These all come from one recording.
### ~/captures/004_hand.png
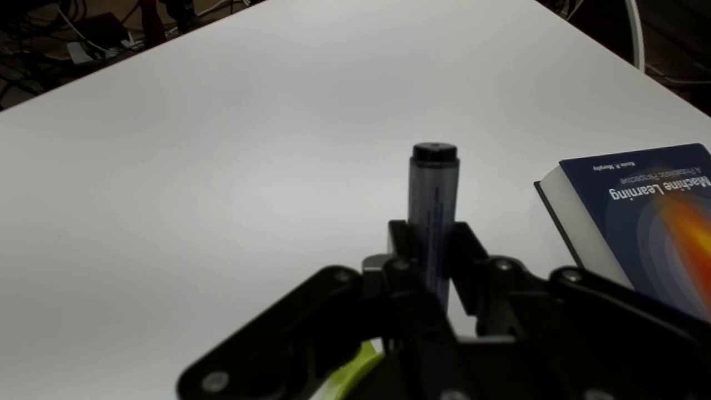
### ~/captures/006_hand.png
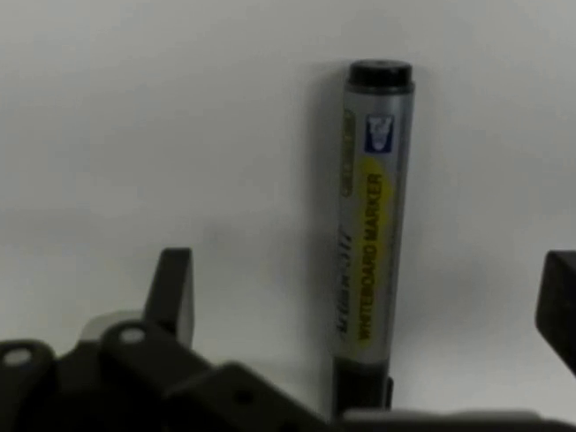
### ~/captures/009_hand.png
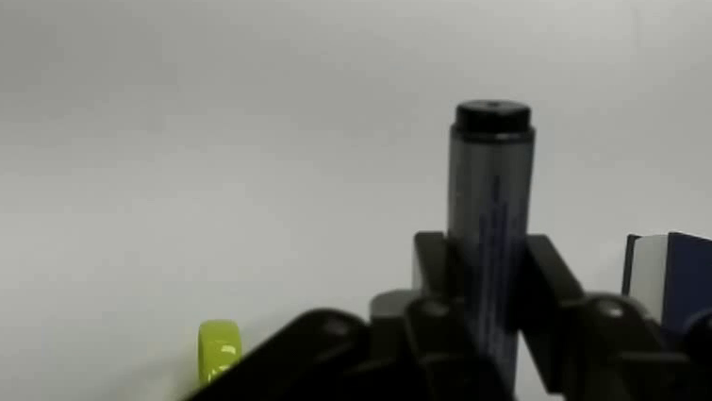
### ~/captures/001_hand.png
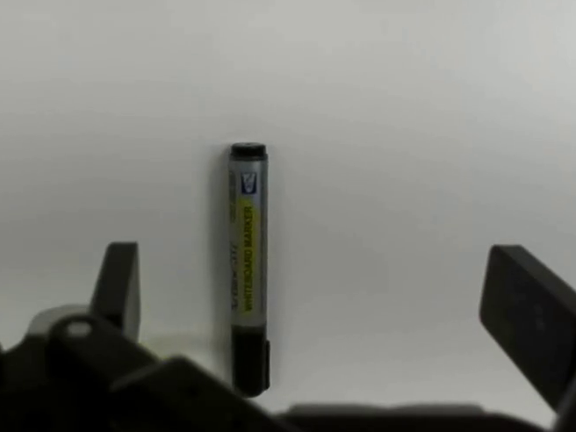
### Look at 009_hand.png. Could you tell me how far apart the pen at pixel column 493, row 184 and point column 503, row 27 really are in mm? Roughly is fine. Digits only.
334

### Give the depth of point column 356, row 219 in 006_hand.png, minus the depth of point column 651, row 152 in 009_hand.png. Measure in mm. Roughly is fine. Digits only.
-291

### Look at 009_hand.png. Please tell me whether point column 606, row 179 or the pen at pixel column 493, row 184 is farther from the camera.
point column 606, row 179

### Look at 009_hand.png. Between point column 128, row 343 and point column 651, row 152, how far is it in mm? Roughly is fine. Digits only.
360

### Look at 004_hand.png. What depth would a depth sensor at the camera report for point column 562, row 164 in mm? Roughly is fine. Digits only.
389

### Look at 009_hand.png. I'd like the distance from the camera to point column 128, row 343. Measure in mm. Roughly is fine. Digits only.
373

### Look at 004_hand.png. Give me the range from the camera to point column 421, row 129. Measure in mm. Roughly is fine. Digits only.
434

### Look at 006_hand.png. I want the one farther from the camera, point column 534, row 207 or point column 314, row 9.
point column 534, row 207

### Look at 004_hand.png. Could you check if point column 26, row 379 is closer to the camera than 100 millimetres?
no

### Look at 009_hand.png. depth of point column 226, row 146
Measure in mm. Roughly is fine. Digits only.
401

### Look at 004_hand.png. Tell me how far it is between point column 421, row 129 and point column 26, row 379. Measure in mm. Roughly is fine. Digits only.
377

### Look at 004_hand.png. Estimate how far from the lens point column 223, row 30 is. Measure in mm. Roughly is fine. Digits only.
444

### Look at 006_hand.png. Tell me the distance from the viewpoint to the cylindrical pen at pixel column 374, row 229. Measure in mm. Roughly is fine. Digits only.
186

